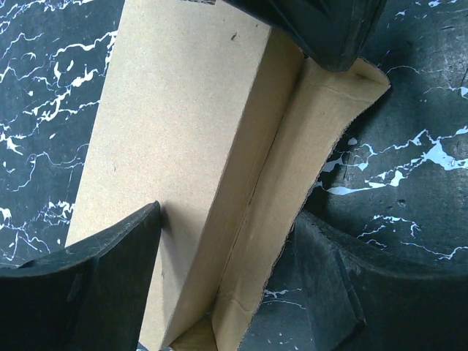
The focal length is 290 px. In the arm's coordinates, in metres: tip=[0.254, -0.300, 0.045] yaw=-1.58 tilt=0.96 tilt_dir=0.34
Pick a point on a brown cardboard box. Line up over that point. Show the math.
Brown cardboard box: pixel (192, 133)
Going straight down, the gripper lands at: (225, 213)
Gap right in the image ~ -0.008 m
Gap up in the image ~ 0.040 m
Image right, in the arm's axes = (cos(yaw), sin(yaw)) = (cos(-1.58), sin(-1.58)) = (-0.009, -1.000)
Image up, in the arm's axes = (-sin(yaw), cos(yaw)) = (1.000, -0.009)
Move = gap right * image right + gap up * image up = -0.008 * (-0.009, -1.000) + 0.040 * (1.000, -0.009) = (0.040, 0.008) m
Target = tip + move = (0.254, -0.300) + (0.040, 0.008) = (0.294, -0.292) m
Distance to move = sqrt(0.040**2 + 0.008**2) = 0.041 m
Lined up already (within 0.02 m)? 0.041 >= 0.02, so no
